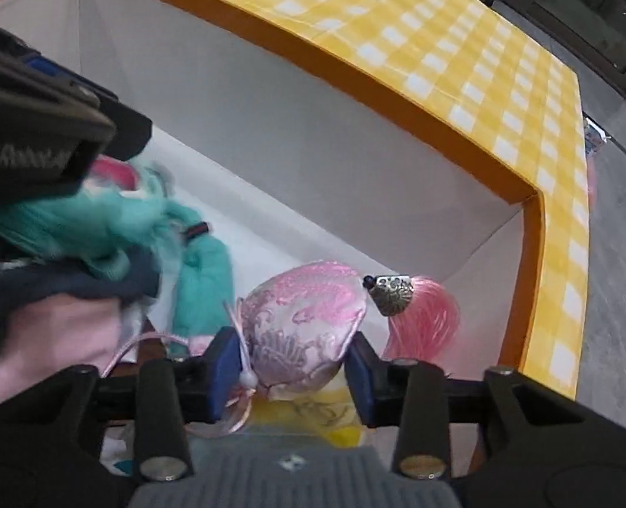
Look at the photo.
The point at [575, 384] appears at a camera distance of 288 mm.
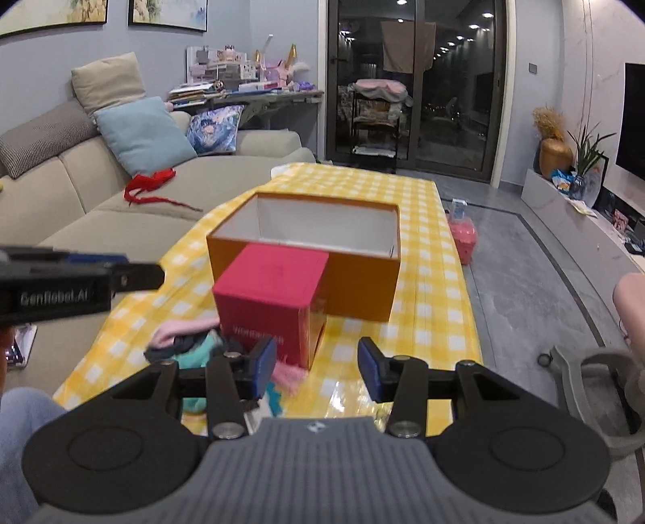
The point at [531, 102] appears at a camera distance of 1879 mm.
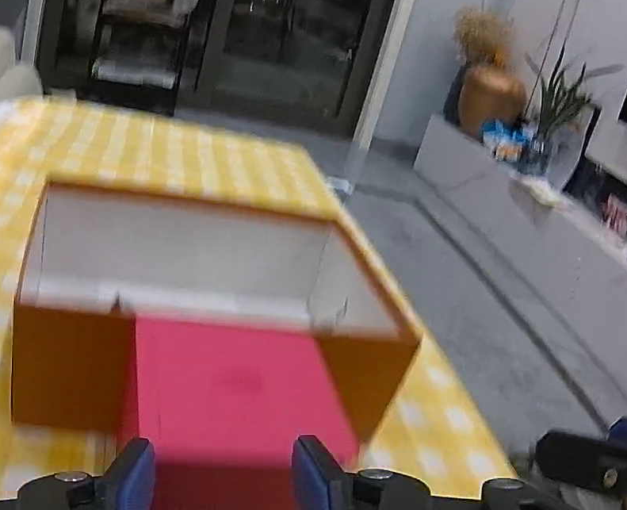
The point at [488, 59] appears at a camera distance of 2613 mm.
